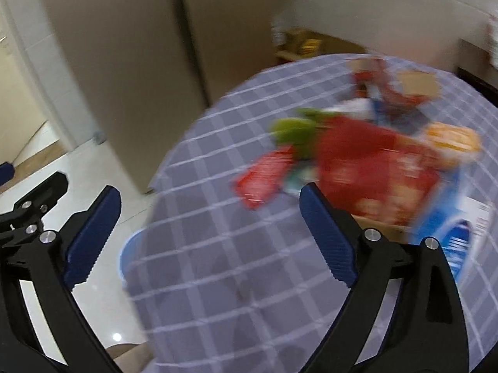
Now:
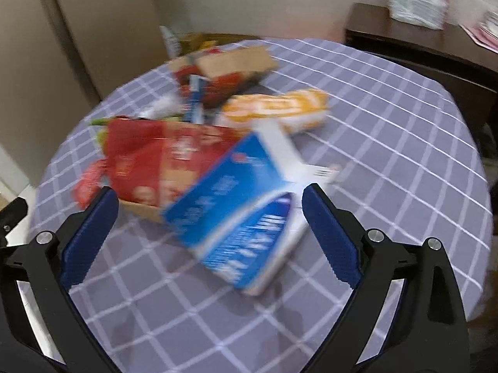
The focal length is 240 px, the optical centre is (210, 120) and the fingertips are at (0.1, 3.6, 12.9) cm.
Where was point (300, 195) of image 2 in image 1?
[475, 224]
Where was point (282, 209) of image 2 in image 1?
[463, 234]
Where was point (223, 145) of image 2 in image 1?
[434, 170]
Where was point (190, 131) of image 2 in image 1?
[417, 149]
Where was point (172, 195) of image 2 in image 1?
[398, 212]
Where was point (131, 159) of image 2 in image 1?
[352, 165]
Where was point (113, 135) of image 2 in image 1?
[335, 133]
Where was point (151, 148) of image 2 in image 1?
[376, 158]
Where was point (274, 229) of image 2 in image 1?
[462, 250]
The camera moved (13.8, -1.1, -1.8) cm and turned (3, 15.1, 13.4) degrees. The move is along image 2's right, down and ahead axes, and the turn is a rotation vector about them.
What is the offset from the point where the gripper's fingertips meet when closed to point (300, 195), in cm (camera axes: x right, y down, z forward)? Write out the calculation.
In image 1: (475, 224)
Lens distortion: too large to triangulate
Depth: about 15.7 cm
Right of the camera: about 6.4 cm
Down from the camera: about 5.4 cm
Offset = (right, down, depth) - fingertips = (6.4, 5.4, 15.7) - (0.1, 3.6, 12.9) = (6.3, 1.8, 2.8) cm
Between the fingers? no
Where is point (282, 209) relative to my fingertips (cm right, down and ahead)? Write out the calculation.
In image 1: (463, 234)
Lens distortion: too large to triangulate
Depth: about 15.2 cm
Right of the camera: about 4.9 cm
Down from the camera: about 6.2 cm
Offset = (right, down, depth) - fingertips = (4.9, 6.2, 15.2) - (0.1, 3.6, 12.9) = (4.8, 2.6, 2.3) cm
Between the fingers? no
